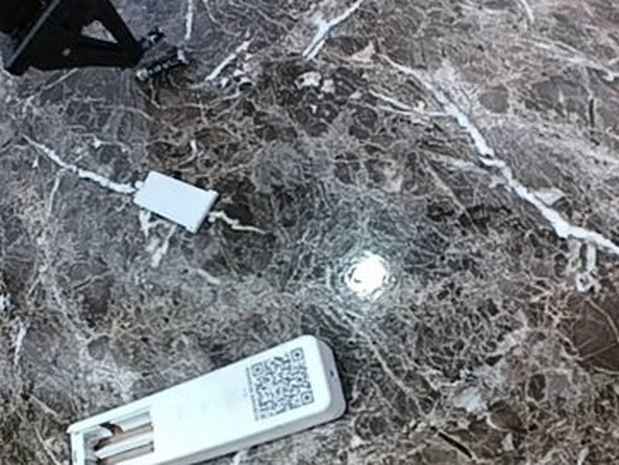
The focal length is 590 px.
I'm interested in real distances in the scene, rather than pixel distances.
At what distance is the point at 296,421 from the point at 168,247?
142mm

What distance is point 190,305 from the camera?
0.307 metres

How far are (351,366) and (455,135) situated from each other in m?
0.122

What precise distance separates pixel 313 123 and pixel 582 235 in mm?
156

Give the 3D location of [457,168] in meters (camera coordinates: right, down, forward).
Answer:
(0.071, -0.031, 0.275)

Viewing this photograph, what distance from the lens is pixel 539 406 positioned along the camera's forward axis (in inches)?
8.50

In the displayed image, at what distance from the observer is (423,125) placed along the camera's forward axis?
29.3cm

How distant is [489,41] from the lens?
11.70 inches

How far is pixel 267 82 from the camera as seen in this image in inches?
13.90

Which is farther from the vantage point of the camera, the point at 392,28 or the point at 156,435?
the point at 392,28

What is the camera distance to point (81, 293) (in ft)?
1.140

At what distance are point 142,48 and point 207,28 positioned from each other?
0.050 meters

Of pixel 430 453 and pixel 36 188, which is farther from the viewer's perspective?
pixel 36 188

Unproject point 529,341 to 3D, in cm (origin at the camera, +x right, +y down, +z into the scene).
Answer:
(9.2, 4.2, 22.9)

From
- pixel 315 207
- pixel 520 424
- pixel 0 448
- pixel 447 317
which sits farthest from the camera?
pixel 0 448

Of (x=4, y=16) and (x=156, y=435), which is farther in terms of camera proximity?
(x=4, y=16)

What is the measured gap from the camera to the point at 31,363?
0.341 m

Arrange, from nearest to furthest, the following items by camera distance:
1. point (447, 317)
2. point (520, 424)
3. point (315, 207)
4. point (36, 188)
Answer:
1. point (520, 424)
2. point (447, 317)
3. point (315, 207)
4. point (36, 188)

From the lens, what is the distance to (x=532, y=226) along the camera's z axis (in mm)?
248

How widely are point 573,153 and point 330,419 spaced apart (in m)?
0.163

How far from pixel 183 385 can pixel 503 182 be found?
0.176 metres

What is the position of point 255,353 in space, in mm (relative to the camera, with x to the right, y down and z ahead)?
(-26, 58, 278)

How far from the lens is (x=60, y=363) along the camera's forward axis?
13.04 inches
